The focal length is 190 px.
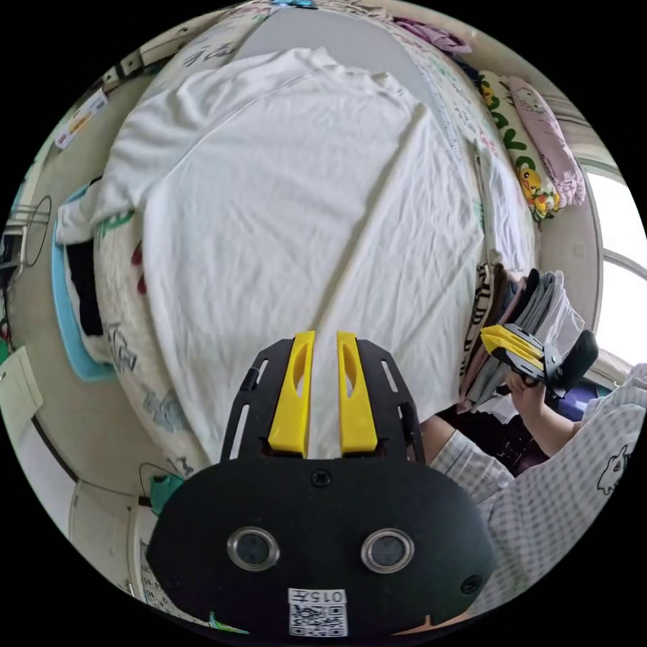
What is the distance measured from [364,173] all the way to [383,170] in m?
0.037

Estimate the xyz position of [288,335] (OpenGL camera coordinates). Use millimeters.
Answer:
(-47, -8, -227)

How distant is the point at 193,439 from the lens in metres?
0.221

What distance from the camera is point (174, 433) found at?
208 millimetres

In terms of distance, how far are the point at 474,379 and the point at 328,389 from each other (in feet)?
1.423

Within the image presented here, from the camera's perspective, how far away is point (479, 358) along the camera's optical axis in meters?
0.409

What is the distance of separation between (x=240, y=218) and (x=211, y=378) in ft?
0.637

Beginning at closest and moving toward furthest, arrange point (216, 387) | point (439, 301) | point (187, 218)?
point (187, 218), point (216, 387), point (439, 301)

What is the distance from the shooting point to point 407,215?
245mm

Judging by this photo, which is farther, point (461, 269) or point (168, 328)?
point (461, 269)

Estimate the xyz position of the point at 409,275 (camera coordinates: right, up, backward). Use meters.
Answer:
(0.127, 0.083, -0.270)

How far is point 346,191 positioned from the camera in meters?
0.208

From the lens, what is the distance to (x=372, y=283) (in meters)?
0.251

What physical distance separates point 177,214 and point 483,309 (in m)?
0.633

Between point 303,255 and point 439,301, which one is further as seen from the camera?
point 439,301

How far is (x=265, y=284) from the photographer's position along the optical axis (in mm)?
207

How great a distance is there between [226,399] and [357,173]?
1.155 ft

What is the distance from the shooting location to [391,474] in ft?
0.149

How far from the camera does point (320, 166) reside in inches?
7.38

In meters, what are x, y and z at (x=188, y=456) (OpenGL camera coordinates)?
(-0.232, -0.212, -0.222)

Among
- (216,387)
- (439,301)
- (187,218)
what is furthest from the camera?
(439,301)

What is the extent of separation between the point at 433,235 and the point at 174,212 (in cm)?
37.9
